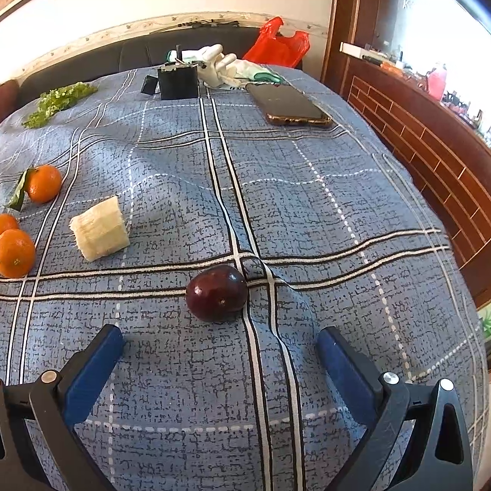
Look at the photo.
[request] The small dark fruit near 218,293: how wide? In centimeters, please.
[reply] 2.9 cm
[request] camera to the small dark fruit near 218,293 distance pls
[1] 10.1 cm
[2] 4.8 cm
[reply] 1
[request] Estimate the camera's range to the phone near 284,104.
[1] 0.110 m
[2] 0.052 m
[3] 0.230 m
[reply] 3
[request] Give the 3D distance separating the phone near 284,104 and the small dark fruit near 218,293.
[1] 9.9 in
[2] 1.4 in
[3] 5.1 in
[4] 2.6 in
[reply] 1
